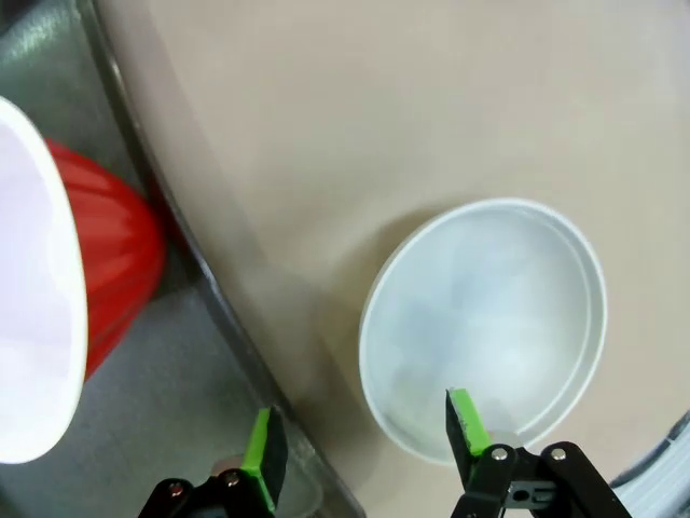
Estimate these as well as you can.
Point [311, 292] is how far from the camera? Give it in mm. The depth is 168 mm.
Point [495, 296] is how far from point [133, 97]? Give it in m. Straight line: 0.181 m.
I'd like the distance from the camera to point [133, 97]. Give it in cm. The depth is 13.5 cm.
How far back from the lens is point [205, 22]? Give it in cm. I'd say 13.5 cm.
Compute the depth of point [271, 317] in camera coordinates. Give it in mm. Approximately 166 mm.
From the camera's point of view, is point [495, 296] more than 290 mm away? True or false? false
